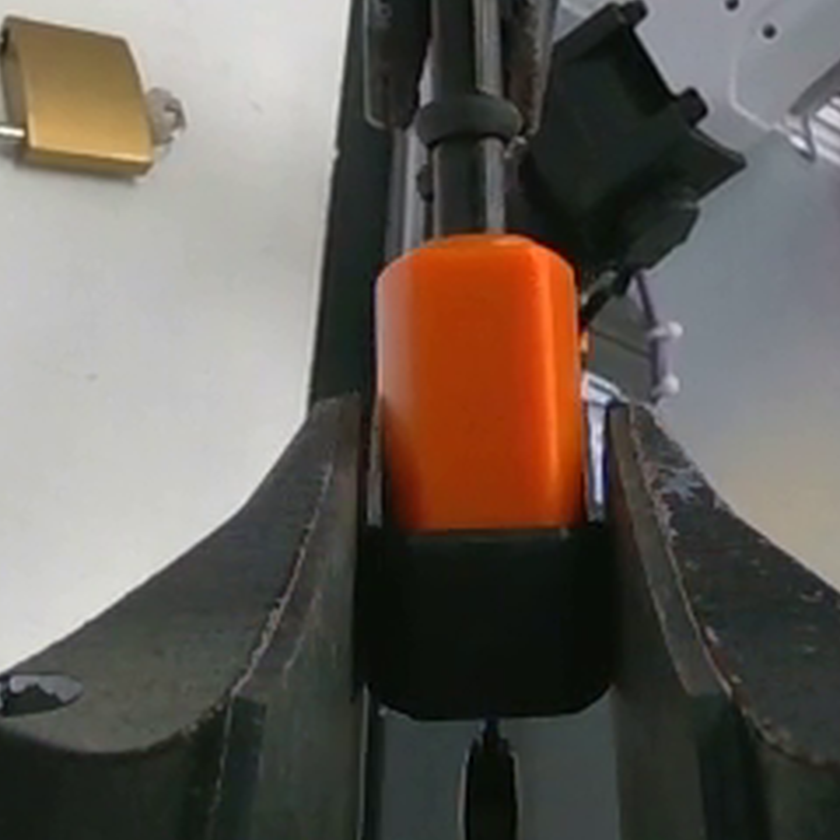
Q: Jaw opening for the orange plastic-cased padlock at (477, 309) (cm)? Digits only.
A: 1.8
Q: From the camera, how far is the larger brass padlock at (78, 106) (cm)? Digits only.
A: 52.8
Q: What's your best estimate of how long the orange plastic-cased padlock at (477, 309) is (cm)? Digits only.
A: 2.6
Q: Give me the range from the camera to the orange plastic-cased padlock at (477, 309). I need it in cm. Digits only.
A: 12.4
